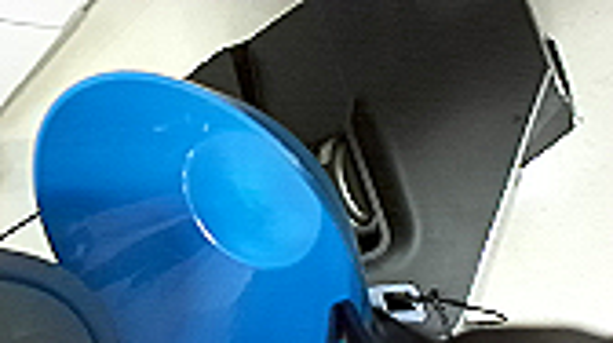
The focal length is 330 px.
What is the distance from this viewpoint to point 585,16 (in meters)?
0.53

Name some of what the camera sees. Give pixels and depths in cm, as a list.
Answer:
- dark robot panel [439, 118]: 40.8 cm

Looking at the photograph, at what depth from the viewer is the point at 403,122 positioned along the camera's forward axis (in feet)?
1.40

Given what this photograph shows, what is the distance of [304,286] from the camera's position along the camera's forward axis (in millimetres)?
170

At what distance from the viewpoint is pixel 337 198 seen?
0.371 feet

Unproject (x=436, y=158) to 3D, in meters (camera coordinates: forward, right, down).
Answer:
(0.411, 0.162, -0.016)

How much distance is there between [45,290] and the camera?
0.15 metres

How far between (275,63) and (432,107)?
0.30 m

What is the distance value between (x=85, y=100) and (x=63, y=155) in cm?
3.8

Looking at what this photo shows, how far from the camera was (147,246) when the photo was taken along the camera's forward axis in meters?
0.20

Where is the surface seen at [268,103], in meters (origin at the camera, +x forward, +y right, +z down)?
(0.602, -0.068, -0.123)

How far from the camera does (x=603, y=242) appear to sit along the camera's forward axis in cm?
57.9

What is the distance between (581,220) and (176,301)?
0.69 metres

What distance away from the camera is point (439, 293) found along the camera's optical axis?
0.42 meters

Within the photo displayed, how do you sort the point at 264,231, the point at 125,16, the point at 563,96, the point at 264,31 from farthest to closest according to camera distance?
the point at 125,16
the point at 264,31
the point at 563,96
the point at 264,231

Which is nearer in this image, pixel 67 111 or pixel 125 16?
pixel 67 111

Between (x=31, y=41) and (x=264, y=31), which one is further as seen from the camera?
(x=31, y=41)

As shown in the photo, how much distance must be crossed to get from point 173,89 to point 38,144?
0.269 ft
